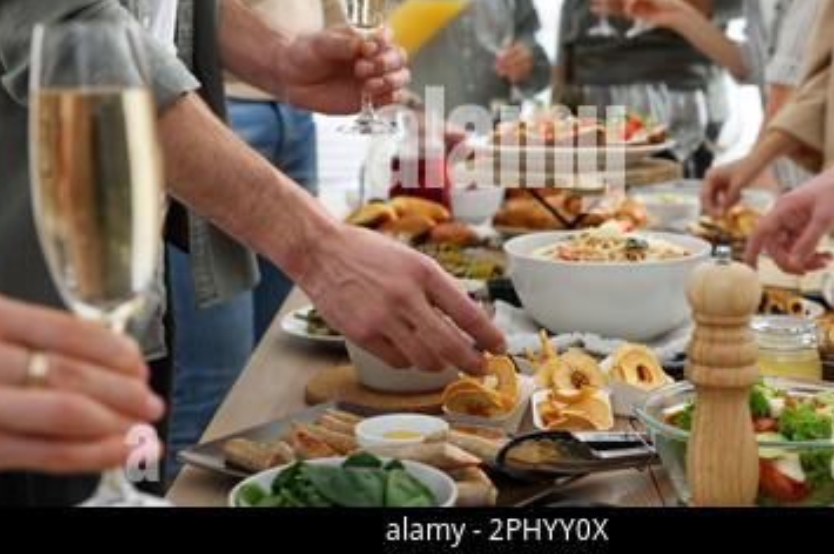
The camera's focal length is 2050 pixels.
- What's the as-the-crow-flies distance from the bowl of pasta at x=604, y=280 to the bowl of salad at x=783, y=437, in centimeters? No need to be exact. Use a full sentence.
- The Euclidean distance from the bowl of pasta at x=604, y=280 to the bowl of salad at x=783, y=437 measures 68 centimeters.
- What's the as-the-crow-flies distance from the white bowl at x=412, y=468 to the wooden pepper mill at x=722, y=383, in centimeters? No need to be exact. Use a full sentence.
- The Euclidean distance from the white bowl at x=412, y=468 to the wooden pepper mill at x=722, y=383 measures 29 centimeters.
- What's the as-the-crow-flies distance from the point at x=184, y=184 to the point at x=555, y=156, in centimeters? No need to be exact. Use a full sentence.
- The Euclidean distance from the point at x=184, y=184 to the point at x=555, y=156 measures 122 centimeters.
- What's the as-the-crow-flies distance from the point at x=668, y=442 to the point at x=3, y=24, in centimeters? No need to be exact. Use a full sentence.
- The Euclidean distance from the point at x=668, y=442 to the point at x=3, y=24 measures 81 centimeters.
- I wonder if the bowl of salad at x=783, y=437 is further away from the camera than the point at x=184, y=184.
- No.
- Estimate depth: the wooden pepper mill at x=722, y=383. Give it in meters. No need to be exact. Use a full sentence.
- Measured from the camera, the wooden pepper mill at x=722, y=383 is 1.64 meters away.
